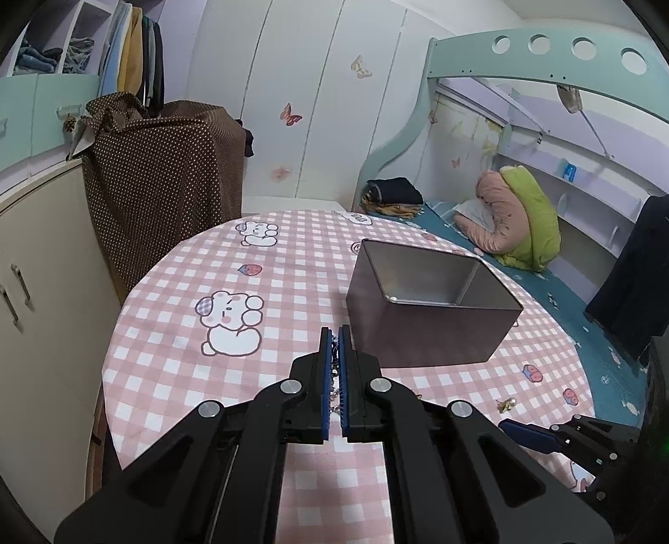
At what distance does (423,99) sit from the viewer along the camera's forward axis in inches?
52.82

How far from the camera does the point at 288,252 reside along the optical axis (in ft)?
1.079

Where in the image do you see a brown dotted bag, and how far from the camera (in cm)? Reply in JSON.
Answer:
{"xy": [162, 181], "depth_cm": 60.6}

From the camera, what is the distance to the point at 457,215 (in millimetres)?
1519

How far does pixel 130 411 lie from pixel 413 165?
6.012 feet

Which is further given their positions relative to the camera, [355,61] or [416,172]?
[416,172]

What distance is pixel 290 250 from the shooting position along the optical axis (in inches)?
13.18

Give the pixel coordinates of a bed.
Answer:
(572, 305)

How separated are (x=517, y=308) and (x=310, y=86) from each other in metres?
1.485

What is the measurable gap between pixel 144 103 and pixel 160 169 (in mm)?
598

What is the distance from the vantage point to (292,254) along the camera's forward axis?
1.078 ft

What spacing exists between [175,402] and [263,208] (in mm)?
1281

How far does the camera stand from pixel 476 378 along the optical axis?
202mm

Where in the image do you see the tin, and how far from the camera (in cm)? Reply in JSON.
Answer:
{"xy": [427, 312], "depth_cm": 17.2}

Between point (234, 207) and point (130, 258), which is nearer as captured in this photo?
point (130, 258)

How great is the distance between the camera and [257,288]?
0.257 metres

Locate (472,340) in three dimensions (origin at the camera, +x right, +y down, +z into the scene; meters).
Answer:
(0.118, 0.059, 0.197)

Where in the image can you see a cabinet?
(30,272)

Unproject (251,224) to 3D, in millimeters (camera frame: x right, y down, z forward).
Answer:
(-125, -71, 379)

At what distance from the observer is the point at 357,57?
3.720 feet

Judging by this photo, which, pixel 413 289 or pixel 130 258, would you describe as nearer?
pixel 413 289
